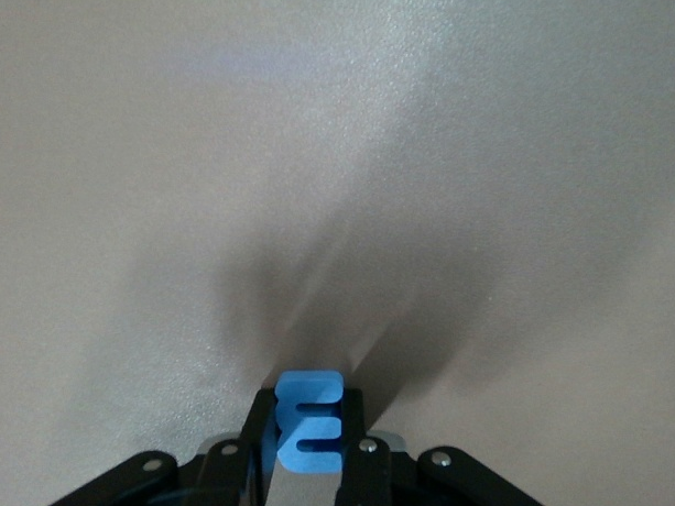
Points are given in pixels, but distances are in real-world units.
[request] Compute the norm of the vector from the spot at pixel (513, 245) to the spot at pixel (648, 260). Answer in a sentence.
[reply] As the crow flies, the spot at pixel (513, 245) to the spot at pixel (648, 260) is 0.047 metres.
[request] What's the distance from my viewpoint to the spot at pixel (513, 245)? Answer in a sentence.
[reply] By my estimate, the spot at pixel (513, 245) is 0.147 metres from the camera.
[request] How far does the spot at pixel (648, 260) lie from the point of view of this shot? Answer in a sentence.
[reply] The camera sees the spot at pixel (648, 260) at a depth of 0.146 metres.
[request] What is the depth value of the spot at pixel (195, 91)? Answer in a sentence.
[reply] Seen from the camera, the spot at pixel (195, 91) lies at a depth of 0.143 metres.
[request] Camera-to-spot at pixel (11, 156) range? Answer in a sentence.
[reply] Relative to the camera, the spot at pixel (11, 156) sits at a depth of 0.149 metres.
